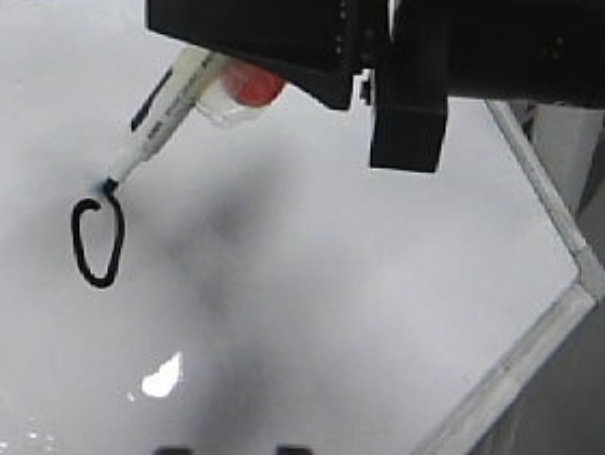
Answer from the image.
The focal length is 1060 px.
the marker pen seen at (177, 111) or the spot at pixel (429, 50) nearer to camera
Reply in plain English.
Pretty sure it's the spot at pixel (429, 50).
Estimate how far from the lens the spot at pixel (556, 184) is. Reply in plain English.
Around 66.8 cm.
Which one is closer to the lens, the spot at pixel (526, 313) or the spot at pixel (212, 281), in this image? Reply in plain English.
Going with the spot at pixel (212, 281).
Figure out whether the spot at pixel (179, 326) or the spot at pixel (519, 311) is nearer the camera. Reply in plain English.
The spot at pixel (179, 326) is nearer the lens.
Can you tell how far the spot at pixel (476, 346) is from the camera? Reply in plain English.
About 53.5 cm.
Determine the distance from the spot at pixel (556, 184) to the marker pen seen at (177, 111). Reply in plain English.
Around 36.1 cm.
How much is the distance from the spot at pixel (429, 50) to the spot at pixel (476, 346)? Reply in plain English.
Close to 25.7 cm.
